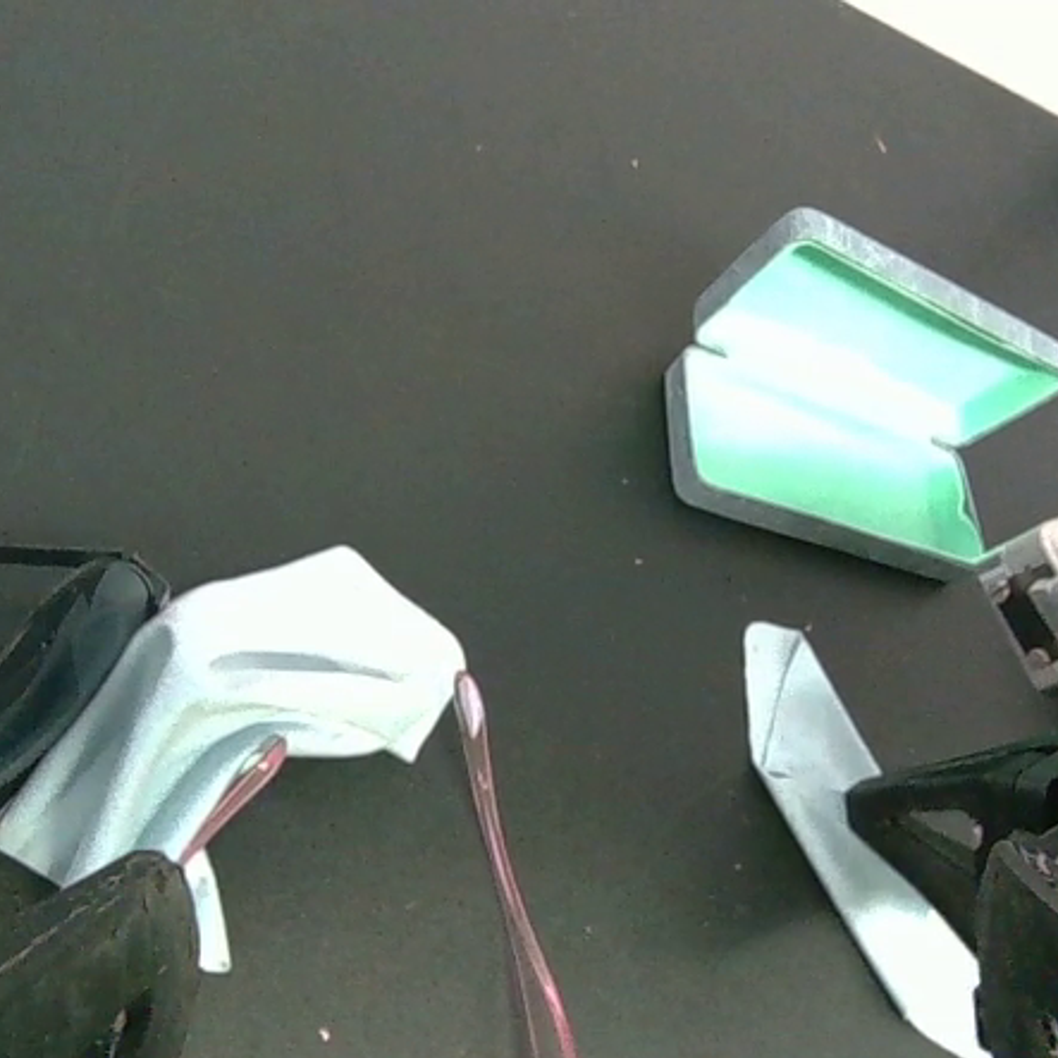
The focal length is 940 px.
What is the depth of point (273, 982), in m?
0.218
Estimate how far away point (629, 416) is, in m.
0.358
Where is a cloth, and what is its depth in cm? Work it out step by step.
Location: (304, 650)
Endpoints: (17, 795), (433, 620)
Span in the image = √((433 − 17)² + (795 − 620)²) = 451 px
True span ≈ 11.4 cm
Depth = focal length × true span ÷ span in the image = 940 × 11.4 ÷ 451 = 23.8 cm
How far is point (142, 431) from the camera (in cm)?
25.5
